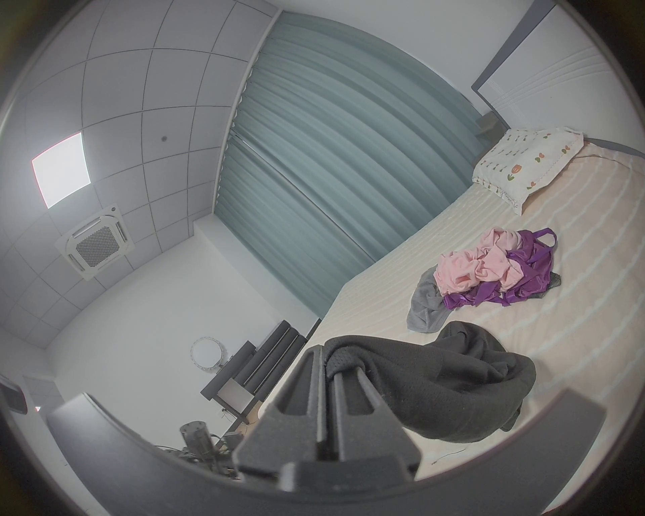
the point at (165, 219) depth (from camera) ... 205 cm
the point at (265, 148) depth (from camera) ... 180 cm
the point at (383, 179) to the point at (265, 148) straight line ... 141 cm
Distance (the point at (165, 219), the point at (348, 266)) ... 280 cm
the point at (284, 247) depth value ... 252 cm
